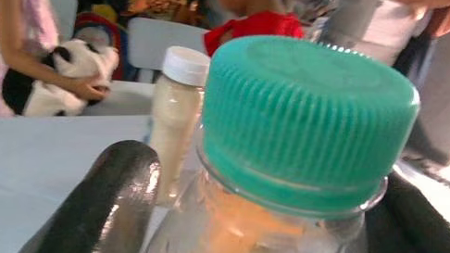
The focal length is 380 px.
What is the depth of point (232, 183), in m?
0.066
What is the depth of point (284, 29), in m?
0.826
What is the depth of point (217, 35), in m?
0.828
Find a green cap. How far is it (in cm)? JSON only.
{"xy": [308, 120], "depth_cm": 5.5}
